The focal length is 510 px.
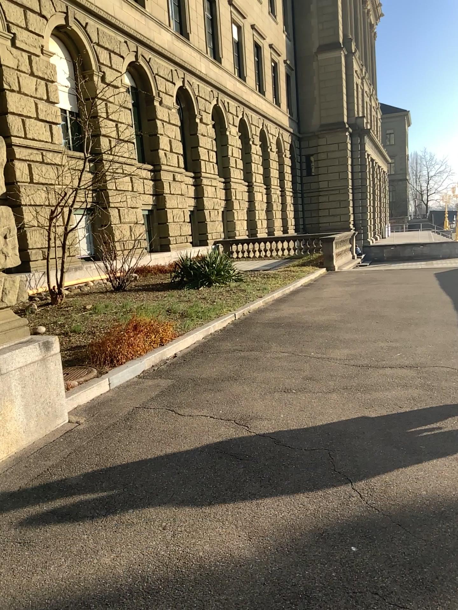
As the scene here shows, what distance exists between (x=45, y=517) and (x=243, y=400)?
6.42ft

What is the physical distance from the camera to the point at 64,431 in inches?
148

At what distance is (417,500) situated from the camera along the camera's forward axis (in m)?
2.69

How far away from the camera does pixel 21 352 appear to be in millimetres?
3562

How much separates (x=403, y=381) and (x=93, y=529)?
9.81 ft

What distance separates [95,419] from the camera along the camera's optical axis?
3.97 metres

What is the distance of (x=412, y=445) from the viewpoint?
330cm

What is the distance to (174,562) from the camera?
2.27m

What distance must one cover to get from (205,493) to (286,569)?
736mm

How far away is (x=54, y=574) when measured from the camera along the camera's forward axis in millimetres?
2236

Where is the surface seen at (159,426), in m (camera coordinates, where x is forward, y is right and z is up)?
(3.78, -0.51, -0.96)

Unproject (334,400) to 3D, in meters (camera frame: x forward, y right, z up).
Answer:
(4.17, 0.87, -0.84)

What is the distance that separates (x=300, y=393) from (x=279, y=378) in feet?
1.43

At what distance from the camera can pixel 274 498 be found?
2.75 metres

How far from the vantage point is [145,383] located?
486 centimetres

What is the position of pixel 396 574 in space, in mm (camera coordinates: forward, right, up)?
(2158, 716, -1177)

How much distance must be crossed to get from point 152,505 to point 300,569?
0.90m
